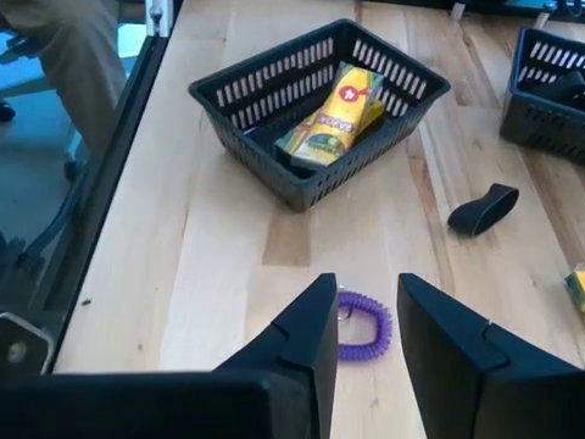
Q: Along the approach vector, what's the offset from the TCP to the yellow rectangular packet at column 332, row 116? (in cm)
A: Approx. 19.2 centimeters.
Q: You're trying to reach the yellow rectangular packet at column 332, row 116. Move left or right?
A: That's left.
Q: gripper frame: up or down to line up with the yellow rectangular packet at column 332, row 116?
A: Shift up.
